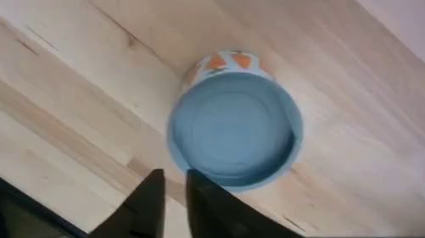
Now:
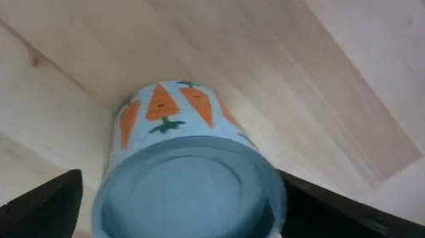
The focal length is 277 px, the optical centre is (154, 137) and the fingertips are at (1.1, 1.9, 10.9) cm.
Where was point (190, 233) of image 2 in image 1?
[235, 154]
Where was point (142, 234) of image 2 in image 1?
[199, 153]
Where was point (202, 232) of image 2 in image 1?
[244, 153]
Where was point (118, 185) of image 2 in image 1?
[182, 113]
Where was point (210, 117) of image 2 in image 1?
[247, 66]
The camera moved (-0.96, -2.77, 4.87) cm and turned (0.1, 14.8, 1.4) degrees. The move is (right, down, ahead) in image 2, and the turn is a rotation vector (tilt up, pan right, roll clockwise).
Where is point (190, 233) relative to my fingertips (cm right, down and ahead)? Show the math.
In image 1: (235, 154)
Lens distortion: small
Without the rotation = (235, 154) rotated by (-0.1, -14.8, -1.4) degrees = (162, 153)
Disparity in y = 153 - 233 = -80 px
Pixels from centre = 153 - 137 = 16 px
Depth = (focal length * move down - pixels from centre * move ahead) / disparity = (277 * (-2.77) - 16 * 4.87) / (-80) = (-767.29 - 77.92) / (-80) = -845.21 / (-80) = 10.6 cm
Right of the camera = (x - centre x) * depth / focal length = (190 - 154) * 10.6 / 277 = 1.4 cm
Down from the camera = (y - centre y) * depth / focal length = (233 - 137) * 10.6 / 277 = 3.7 cm
Offset = (right, down, depth) - fingertips = (1.4, 3.7, 10.6) - (1.1, 1.9, 10.9) = (0.3, 1.8, -0.3) cm
Would closing now pinch that exact spot? maybe
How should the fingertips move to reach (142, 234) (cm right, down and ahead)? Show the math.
In image 1: (199, 153)
Lens distortion: small
Without the rotation = (199, 153) rotated by (-0.1, -14.8, -1.4) degrees = (127, 153)
Disparity in y = 153 - 234 = -81 px
Pixels from centre = 153 - 137 = 16 px
Depth = (focal length * move down - pixels from centre * move ahead) / disparity = (277 * (-2.77) - 16 * 4.87) / (-81) = (-767.29 - 77.92) / (-81) = -845.21 / (-81) = 10.4 cm
Right of the camera = (x - centre x) * depth / focal length = (142 - 154) * 10.4 / 277 = -0.5 cm
Down from the camera = (y - centre y) * depth / focal length = (234 - 137) * 10.4 / 277 = 3.6 cm
Offset = (right, down, depth) - fingertips = (-0.5, 3.6, 10.4) - (1.1, 1.9, 10.9) = (-1.6, 1.7, -0.5) cm
Would closing now pinch that exact spot? maybe
